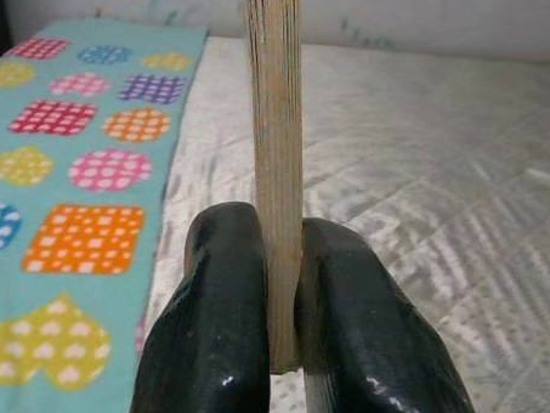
Q: Does the camera see pixel <140, 238> at a greater distance than pixel <194, 168>?
1: No
2: Yes
A: 1
Q: Going by depth from the camera, is pixel <469, 278> the nearer one relative to pixel <207, 102>?
1: No
2: Yes
A: 2
Q: How much distance separates the camera from pixel <364, 145>?
1: 91.3 centimetres
2: 61.5 centimetres
3: 135.6 centimetres
A: 1
Q: please estimate depth for pixel <392, 255>
1: 66.6 centimetres
2: 32.5 centimetres
A: 1
Q: So how far away from us is pixel <192, 79> in this picture?
1: 64.6 centimetres
2: 181.0 centimetres
3: 108.2 centimetres
A: 3
